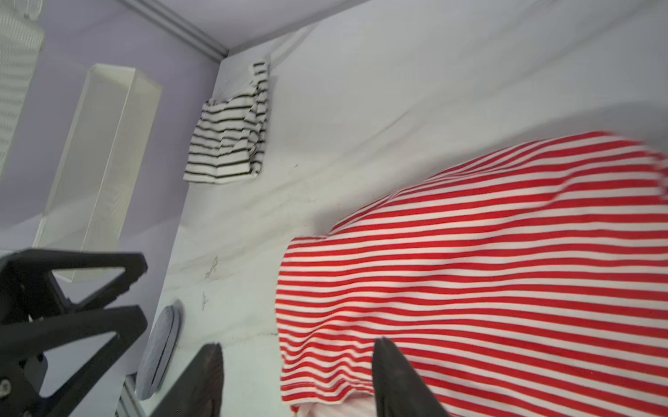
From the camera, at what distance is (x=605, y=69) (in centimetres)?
25.3

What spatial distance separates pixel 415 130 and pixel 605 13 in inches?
6.37

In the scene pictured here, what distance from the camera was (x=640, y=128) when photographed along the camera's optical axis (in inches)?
9.35

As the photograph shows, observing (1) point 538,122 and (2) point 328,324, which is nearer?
(1) point 538,122

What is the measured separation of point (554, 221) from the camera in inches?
8.81

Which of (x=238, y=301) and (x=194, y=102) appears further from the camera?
(x=194, y=102)

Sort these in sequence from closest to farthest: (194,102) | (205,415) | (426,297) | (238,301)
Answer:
(205,415) → (426,297) → (238,301) → (194,102)

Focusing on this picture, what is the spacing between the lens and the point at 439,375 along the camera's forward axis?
25.6 centimetres

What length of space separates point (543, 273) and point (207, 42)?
27.92 inches

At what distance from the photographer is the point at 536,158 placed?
24.0 cm

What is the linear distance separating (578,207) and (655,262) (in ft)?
0.137

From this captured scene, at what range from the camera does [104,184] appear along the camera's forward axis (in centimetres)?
42.4

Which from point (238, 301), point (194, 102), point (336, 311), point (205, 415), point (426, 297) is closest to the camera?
point (205, 415)

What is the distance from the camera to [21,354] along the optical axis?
130mm

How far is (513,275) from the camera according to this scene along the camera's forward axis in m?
0.236

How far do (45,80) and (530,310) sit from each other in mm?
711

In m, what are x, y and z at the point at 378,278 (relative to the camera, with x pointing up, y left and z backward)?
(-0.057, -0.037, -0.284)

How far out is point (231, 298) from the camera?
0.471m

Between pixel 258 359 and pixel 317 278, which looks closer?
pixel 317 278

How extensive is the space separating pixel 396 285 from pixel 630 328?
13.7 centimetres

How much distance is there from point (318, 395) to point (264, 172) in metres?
0.295

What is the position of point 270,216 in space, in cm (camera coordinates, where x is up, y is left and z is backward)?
(-1.0, 9.8, -45.2)

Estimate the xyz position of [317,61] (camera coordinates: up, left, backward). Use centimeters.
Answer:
(21.1, 2.7, -45.1)
